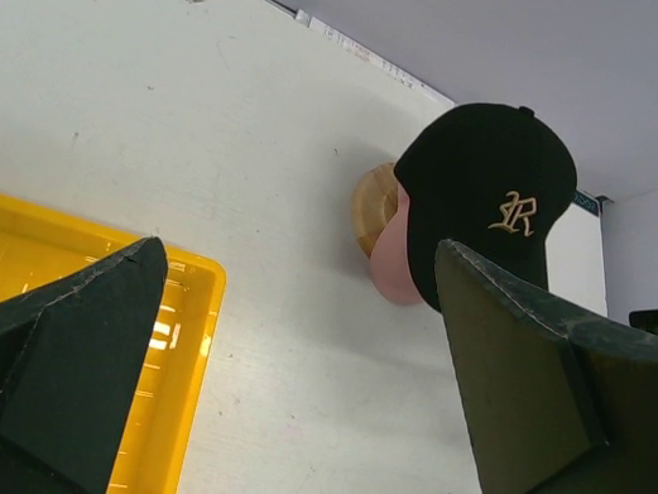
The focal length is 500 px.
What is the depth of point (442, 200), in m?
0.499
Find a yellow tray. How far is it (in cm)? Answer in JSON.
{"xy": [20, 247], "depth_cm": 44.1}
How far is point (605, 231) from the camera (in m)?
0.991
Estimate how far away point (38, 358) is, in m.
0.084
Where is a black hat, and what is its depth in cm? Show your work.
Location: (486, 177)
Endpoints: (408, 214), (575, 188)
Span in pixels = √((575 − 408)² + (214 − 188)²) = 169 px
Real span ≈ 16.8 cm
Distance from the camera = focal length × real span ÷ span in pixels = 500 × 16.8 ÷ 169 = 49.7 cm
